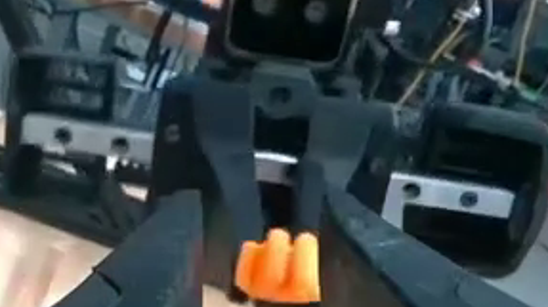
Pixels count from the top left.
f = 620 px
Of the spot at [207, 138] and the spot at [480, 210], which is a longer way from the camera?
=> spot at [480, 210]
What distance separates the spot at [476, 191] from the camera in cm? Leave out the unit.
=> 22.0
Straight-line distance, the spot at [461, 264] to the spot at [476, 191] in cm? Leave out the unit.
=> 3.2
Is the spot at [260, 164] out past 31cm from the camera?
=> No.
The spot at [207, 138] to the spot at [480, 210], how far in cm? Leave out the unit.
=> 10.1
Work out how far the spot at [365, 48] is from the spot at [430, 163]. (Unit: cm) Leave out the unit.
=> 4.7
Say the depth of the spot at [461, 264]. (Unit: cm) Leave out the unit.
=> 23.7
